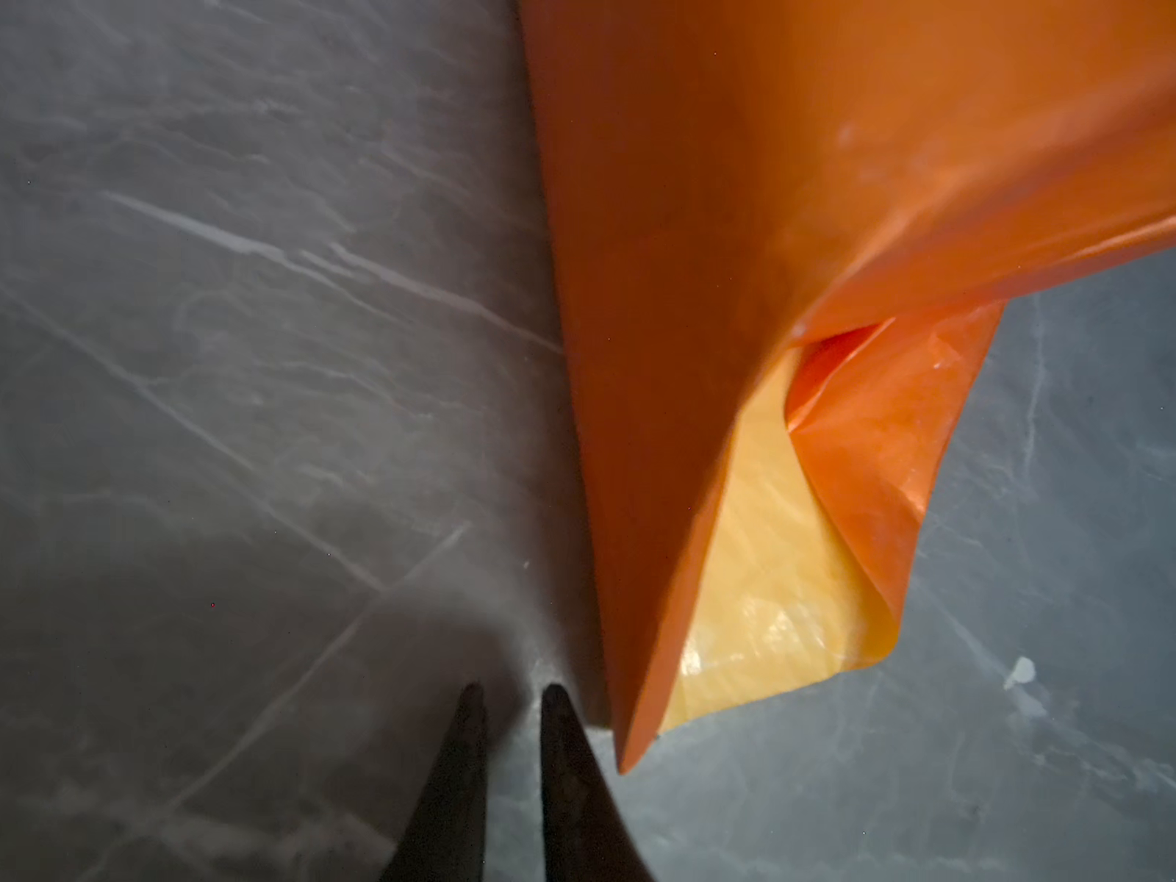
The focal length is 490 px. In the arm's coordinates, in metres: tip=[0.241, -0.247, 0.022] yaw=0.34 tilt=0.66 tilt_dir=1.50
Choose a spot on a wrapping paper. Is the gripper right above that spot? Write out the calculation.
Wrapping paper: at (825, 173)
Going straight down, the gripper lands at: (519, 712)
Error right in the picture ~ 0.009 m
Error up in the picture ~ 0.066 m
Picture right, in the arm's axes = (cos(yaw), sin(yaw)) = (cos(0.34), sin(0.34)) = (0.943, 0.333)
Picture up, in the arm's axes = (-sin(yaw), cos(yaw)) = (-0.333, 0.943)
Move = error right * picture right + error up * picture up = 0.009 * (0.943, 0.333) + 0.066 * (-0.333, 0.943) = (-0.013, 0.065) m
Goal = tip + move = (0.241, -0.247) + (-0.013, 0.065) = (0.228, -0.182) m
Length of the move = sqrt((-0.013)**2 + 0.065**2) = 0.066 m
Lined up (within 0.02 m)? 0.066 >= 0.02, so no
